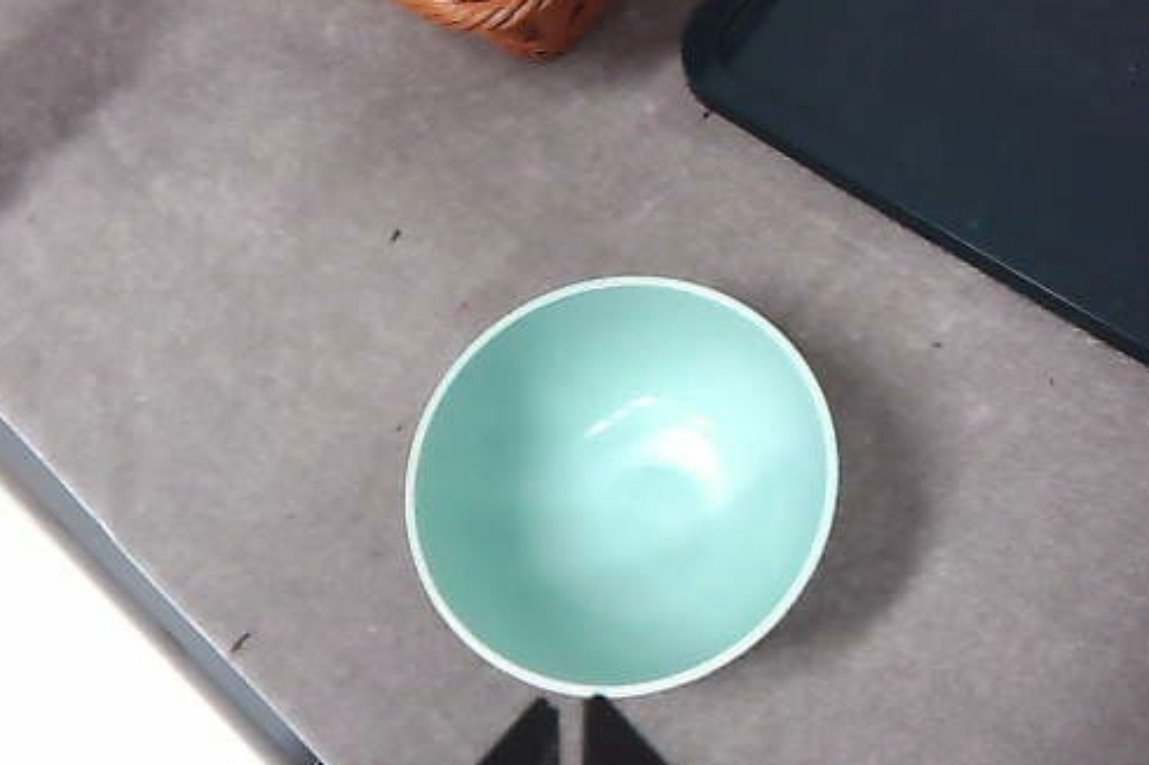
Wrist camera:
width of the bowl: 12 cm
